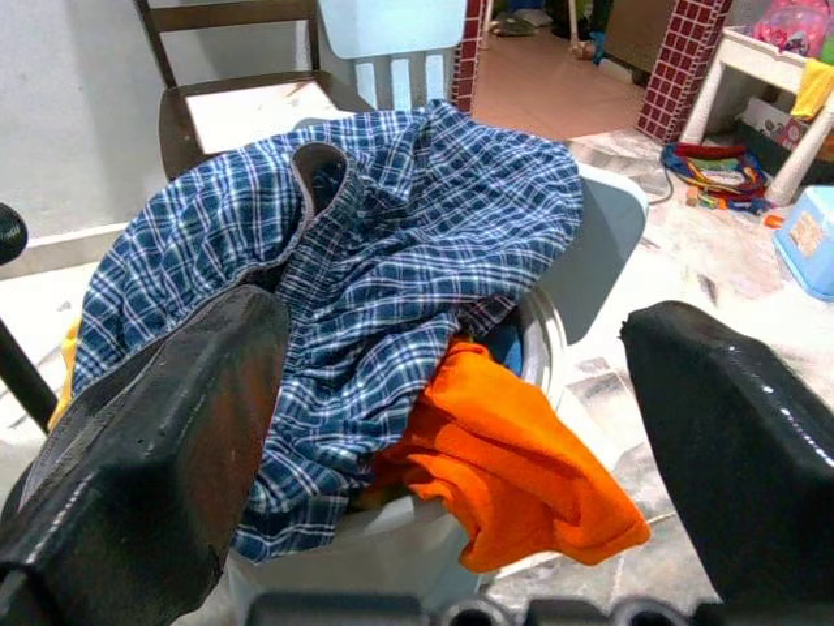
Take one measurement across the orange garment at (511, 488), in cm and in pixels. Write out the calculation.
Actual size ≈ 8.7 cm
Endpoints: (467, 544), (563, 423)
Size in pixels = sqrt((563 - 467)^2 + (544 - 423)^2) = 154 px
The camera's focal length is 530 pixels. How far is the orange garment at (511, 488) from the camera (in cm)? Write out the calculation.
Depth = focal length * actual size / size in pixels = 530 * 8.7 / 154 = 29.9 cm
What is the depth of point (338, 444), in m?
0.27
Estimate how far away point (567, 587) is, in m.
0.83
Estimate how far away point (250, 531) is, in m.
0.24
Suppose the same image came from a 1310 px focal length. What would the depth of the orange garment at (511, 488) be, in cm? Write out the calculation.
Depth = focal length * actual size / size in pixels = 1310 * 8.7 / 154 = 74.0 cm
